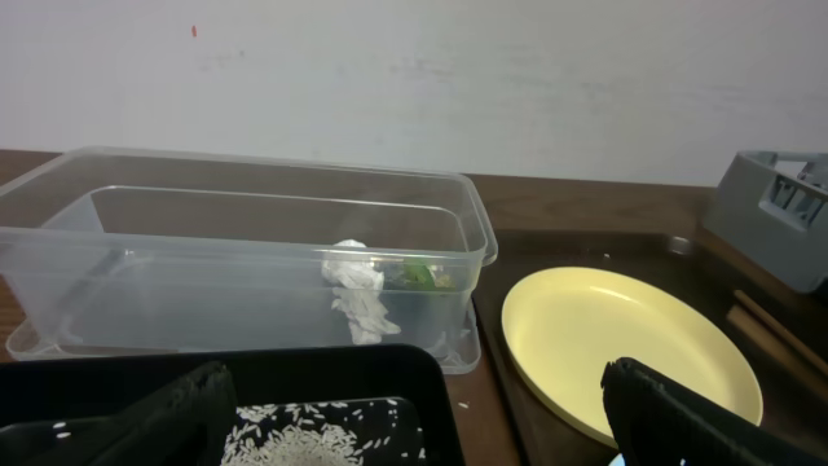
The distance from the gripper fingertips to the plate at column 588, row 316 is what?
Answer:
The plate at column 588, row 316 is 12.3 inches away.
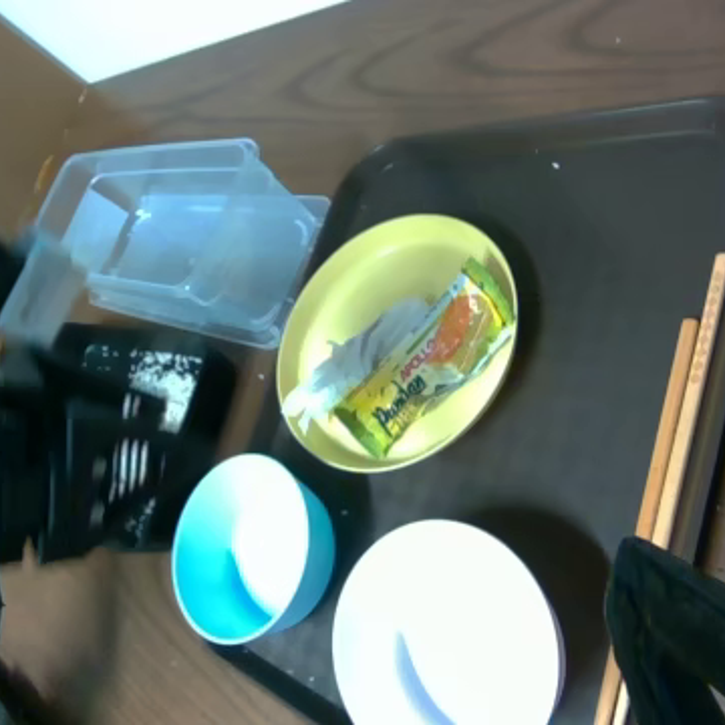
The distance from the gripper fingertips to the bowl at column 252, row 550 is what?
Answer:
The bowl at column 252, row 550 is 15.1 inches away.
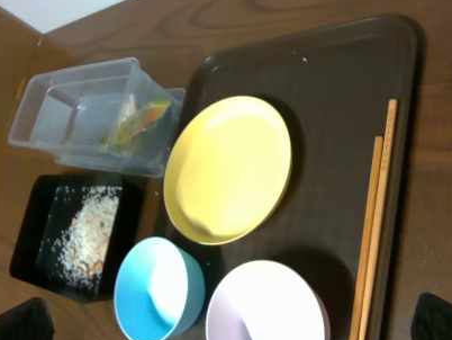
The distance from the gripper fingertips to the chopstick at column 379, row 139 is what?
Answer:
The chopstick at column 379, row 139 is 12.0 inches away.
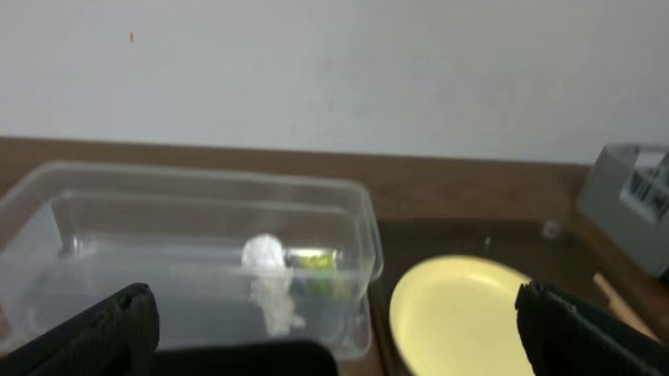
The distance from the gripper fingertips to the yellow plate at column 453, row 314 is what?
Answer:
The yellow plate at column 453, row 314 is 14.2 inches away.
